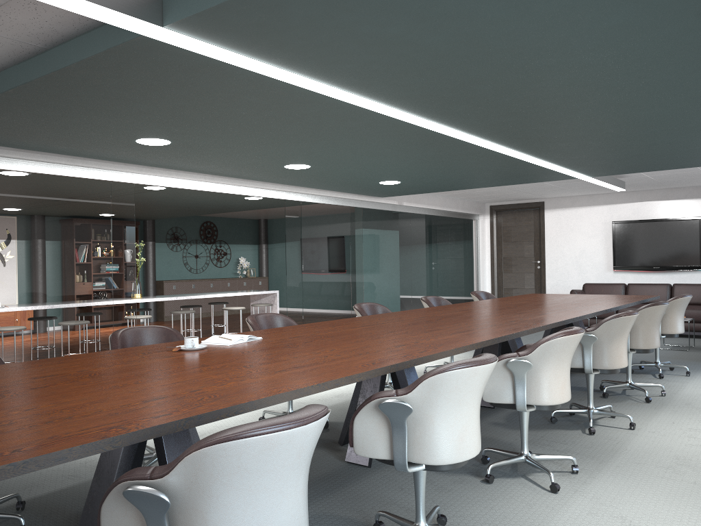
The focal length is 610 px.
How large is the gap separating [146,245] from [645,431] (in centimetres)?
1036

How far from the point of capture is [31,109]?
11.6ft

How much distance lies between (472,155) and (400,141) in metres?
0.95

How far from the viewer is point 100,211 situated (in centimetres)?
537

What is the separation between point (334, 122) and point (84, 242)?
261cm

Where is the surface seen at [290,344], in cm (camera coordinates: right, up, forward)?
(-29, -40, 297)

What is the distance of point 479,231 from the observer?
37.4 ft

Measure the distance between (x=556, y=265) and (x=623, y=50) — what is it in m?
8.35

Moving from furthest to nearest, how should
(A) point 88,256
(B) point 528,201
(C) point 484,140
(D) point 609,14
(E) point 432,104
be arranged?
(B) point 528,201
(A) point 88,256
(C) point 484,140
(E) point 432,104
(D) point 609,14

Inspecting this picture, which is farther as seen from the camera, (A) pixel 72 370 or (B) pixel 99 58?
(B) pixel 99 58

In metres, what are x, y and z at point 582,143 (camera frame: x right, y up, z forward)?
(1.86, 0.96, 4.88)

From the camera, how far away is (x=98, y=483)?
213 cm

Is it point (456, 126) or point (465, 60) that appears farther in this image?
point (456, 126)

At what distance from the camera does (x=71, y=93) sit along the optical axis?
324cm

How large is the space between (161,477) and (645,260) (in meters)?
9.83

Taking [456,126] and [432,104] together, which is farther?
[456,126]

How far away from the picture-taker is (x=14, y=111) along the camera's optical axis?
11.8 ft

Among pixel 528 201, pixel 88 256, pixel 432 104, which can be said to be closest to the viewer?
pixel 432 104

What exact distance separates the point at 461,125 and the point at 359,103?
979 mm

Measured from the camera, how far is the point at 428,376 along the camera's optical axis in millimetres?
2048

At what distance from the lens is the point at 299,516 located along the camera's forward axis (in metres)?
1.45

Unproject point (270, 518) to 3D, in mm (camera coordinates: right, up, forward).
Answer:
(-180, -570, 1356)

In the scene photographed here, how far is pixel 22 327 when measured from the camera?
4817 mm
